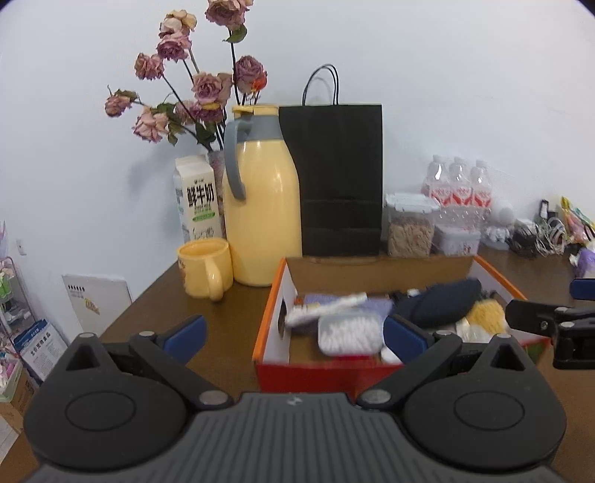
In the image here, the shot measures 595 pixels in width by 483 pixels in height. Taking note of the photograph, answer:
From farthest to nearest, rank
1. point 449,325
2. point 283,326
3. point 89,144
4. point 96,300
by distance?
point 96,300 → point 89,144 → point 283,326 → point 449,325

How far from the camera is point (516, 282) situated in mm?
436

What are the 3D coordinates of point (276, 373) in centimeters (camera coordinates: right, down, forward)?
(-1.6, 10.8, 22.2)

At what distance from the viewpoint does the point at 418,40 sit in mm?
501

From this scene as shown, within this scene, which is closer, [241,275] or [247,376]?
[247,376]

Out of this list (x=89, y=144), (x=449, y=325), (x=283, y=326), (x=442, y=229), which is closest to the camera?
(x=449, y=325)

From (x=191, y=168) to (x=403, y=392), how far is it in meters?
0.559

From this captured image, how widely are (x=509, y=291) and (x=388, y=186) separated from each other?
0.421m

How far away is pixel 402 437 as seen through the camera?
4.4cm

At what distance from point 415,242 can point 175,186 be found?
52.6 centimetres

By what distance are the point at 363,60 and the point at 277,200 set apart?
17.06 inches

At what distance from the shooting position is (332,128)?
52.4cm

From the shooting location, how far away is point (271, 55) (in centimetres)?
56.2

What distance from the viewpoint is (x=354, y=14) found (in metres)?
0.496

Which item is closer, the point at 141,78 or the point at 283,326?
the point at 283,326

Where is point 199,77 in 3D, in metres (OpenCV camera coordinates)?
(-0.174, -0.308, 0.409)

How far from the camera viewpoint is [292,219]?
1.589 ft

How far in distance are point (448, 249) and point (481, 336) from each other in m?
0.357

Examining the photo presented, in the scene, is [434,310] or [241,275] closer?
[434,310]

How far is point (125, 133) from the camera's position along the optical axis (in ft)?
2.191

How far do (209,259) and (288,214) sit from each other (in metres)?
0.153

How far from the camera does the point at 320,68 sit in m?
0.547

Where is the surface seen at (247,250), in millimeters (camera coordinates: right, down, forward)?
(-82, 3, 472)
